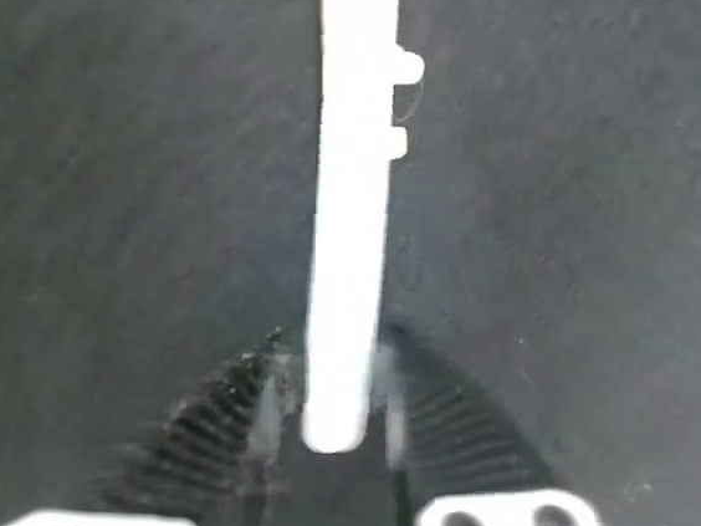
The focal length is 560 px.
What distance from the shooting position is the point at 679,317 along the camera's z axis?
16.2cm

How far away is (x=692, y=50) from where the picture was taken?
0.444 feet

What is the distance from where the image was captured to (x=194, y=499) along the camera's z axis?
0.295 feet

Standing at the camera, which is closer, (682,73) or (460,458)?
(460,458)

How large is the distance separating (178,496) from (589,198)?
115mm

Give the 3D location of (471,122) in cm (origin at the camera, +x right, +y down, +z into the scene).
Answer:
(2.7, -3.2, 12.8)

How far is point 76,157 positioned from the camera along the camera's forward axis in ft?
0.37

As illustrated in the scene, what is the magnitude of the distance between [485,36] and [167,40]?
0.217 ft

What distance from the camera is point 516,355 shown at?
15.2cm

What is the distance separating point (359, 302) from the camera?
0.12 m

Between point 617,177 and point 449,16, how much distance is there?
5.9cm

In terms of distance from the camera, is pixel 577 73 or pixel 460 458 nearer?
pixel 460 458

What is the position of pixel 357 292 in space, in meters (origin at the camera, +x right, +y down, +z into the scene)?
(0.001, 0.007, 0.123)

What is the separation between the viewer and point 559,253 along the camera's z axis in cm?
14.5

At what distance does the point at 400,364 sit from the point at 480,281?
3.6 centimetres

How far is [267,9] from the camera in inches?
4.47

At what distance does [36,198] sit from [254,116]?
4.7 centimetres

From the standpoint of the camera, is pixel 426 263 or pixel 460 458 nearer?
pixel 460 458

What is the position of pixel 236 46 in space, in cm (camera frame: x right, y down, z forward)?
(-2.3, -4.4, 11.5)

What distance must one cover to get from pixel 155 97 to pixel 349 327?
0.204 ft

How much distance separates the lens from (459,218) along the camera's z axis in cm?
13.5
